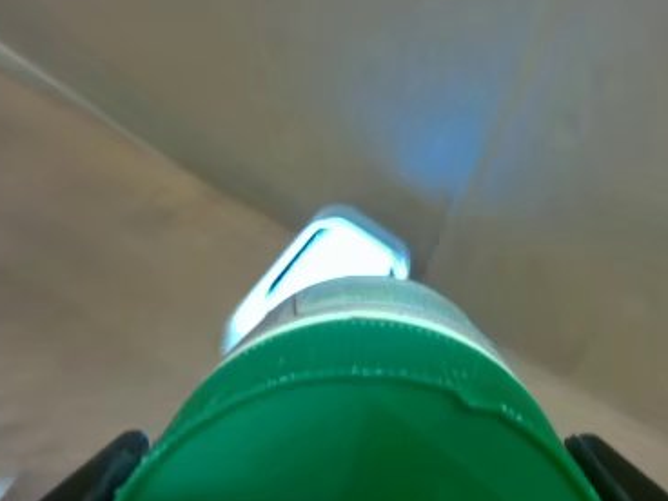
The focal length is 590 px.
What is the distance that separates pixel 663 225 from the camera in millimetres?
352

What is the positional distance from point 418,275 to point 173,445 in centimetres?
47.3

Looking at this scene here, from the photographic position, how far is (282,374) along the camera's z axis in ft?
0.23

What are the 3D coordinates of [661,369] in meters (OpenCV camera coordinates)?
(0.257, 0.093, 0.441)

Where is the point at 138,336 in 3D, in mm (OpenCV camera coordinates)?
(-157, 70, 488)

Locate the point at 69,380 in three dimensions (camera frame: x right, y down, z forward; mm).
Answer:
(-201, 99, 464)

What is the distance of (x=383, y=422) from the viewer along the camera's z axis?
6.7 centimetres

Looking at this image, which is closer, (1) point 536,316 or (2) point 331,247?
(2) point 331,247

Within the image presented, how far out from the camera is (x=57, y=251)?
0.53 metres

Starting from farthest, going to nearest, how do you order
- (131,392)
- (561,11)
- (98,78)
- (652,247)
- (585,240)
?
1. (98,78)
2. (131,392)
3. (585,240)
4. (652,247)
5. (561,11)

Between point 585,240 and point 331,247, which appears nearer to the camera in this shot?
point 585,240

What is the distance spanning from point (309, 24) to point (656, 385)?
1.270ft

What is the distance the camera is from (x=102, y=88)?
2.061 feet

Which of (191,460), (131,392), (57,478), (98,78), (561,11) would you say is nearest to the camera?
(191,460)

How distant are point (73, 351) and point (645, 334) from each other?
0.44m

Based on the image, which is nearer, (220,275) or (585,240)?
(585,240)

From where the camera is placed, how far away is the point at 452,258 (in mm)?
492

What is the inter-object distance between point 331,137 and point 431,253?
0.13m

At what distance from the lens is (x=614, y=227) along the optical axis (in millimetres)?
375

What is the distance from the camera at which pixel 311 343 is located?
0.08 meters

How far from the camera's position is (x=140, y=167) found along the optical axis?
0.59m

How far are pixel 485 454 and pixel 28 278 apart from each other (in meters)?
0.52
